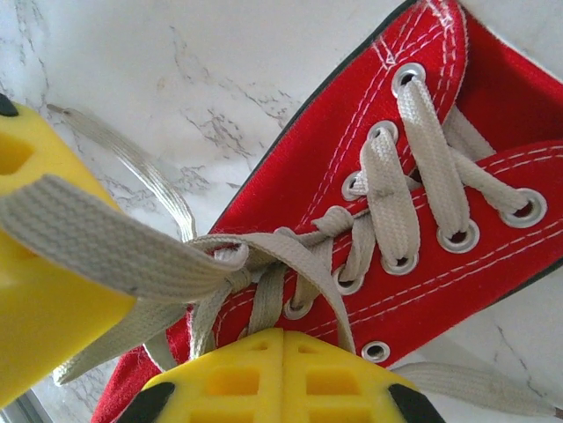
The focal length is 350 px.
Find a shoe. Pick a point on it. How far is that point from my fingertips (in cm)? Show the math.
Where the fingertips would meet: pixel (283, 348), depth ≈ 9.3 cm
Shoe: pixel (435, 109), depth ≈ 8.9 cm
Forward = object depth − fingertip depth = 8.9 − 9.3 = -0.4 cm
Right of the fingertips ≈ 3.9 cm
Down from the fingertips ≈ -6.3 cm
Straight-line distance = √(forward² + right² + down²) = √((-0.4)² + 3.9² + (-6.3)²) = 7.4 cm
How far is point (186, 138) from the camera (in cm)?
16.8
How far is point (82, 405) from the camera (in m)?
0.20
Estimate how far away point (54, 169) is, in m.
0.06
